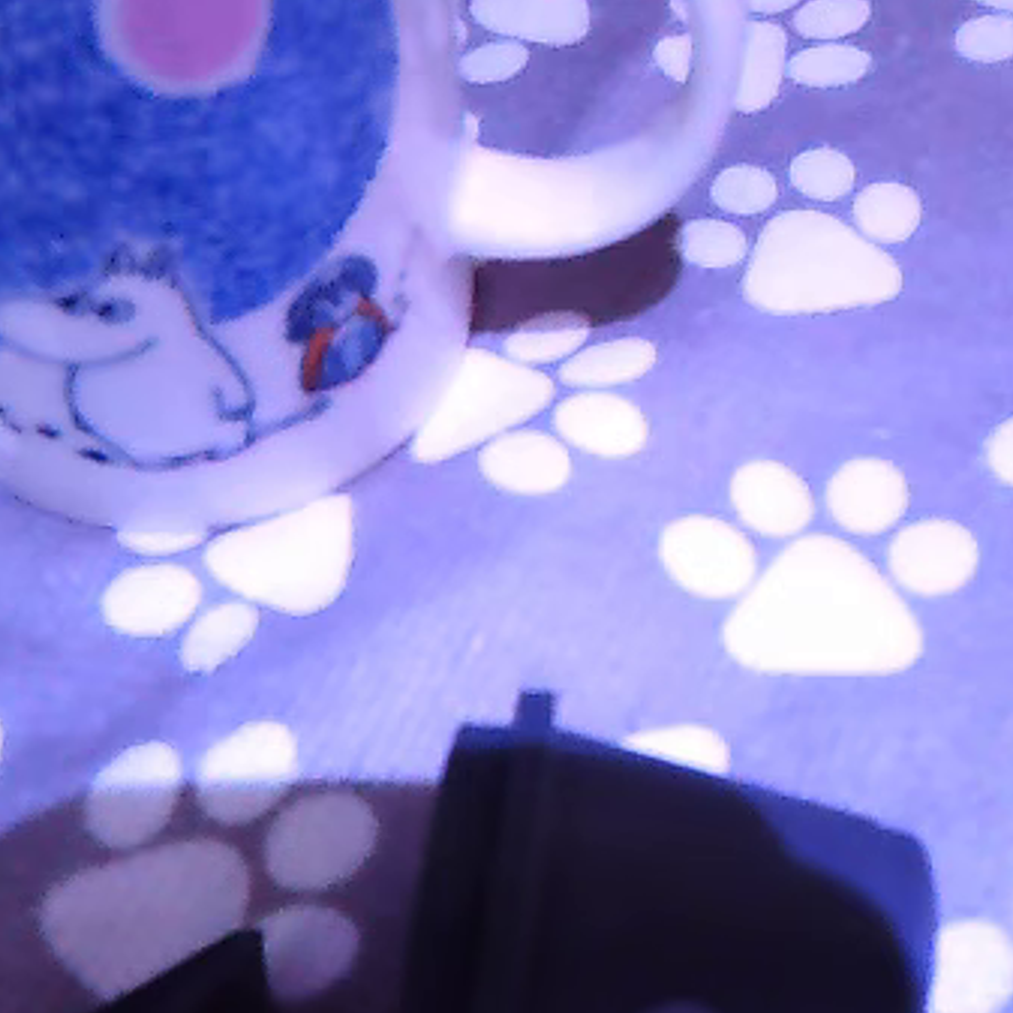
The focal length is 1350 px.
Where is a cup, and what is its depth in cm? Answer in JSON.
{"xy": [629, 915], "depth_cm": 10.6}
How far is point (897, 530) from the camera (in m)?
0.158
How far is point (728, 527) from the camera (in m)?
0.158
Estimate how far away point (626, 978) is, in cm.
10.6
